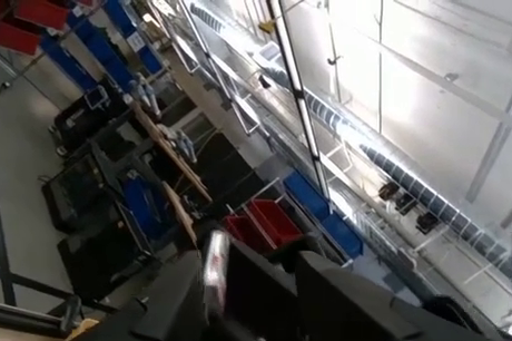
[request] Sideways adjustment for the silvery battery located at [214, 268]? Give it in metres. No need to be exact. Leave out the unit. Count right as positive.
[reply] -0.01
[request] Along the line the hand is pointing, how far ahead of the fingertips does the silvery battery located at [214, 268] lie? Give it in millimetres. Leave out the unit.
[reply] 15
